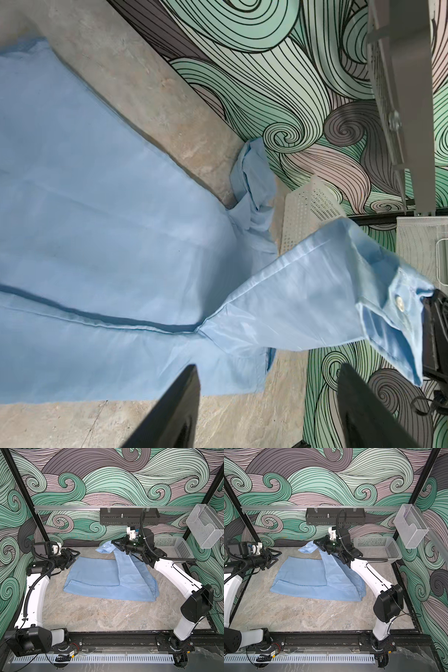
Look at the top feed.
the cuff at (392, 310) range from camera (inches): 7
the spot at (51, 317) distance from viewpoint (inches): 13
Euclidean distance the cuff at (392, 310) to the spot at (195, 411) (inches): 6
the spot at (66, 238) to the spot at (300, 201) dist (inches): 21
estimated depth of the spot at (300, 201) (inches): 27
